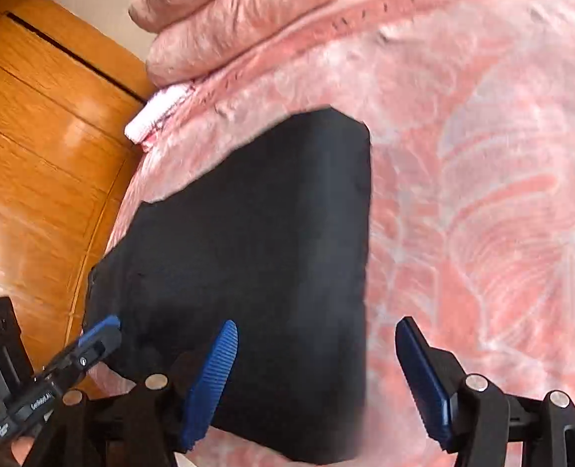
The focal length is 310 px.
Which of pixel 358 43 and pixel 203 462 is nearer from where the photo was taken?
pixel 203 462

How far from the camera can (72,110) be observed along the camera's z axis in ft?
5.132

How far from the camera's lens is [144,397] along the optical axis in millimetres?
68

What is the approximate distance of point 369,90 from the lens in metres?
0.268

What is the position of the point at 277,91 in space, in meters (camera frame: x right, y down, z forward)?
(-0.018, -0.199, 0.398)

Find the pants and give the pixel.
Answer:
(260, 269)

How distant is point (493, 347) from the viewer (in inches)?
4.72

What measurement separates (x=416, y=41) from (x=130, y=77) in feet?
7.737

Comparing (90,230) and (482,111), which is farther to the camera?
(90,230)

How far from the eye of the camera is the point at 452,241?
160mm

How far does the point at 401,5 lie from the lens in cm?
31.0

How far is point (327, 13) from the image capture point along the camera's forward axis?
1.461ft

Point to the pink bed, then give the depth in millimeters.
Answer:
(538, 219), 127 millimeters

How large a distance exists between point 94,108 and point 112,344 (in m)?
2.156

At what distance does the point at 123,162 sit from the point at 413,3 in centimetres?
201.9

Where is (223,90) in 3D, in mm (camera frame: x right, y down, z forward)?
(-139, -297, 583)

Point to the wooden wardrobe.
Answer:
(5, 159)

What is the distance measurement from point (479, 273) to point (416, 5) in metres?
0.353

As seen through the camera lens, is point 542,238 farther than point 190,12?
No

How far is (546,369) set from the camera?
3.71 inches
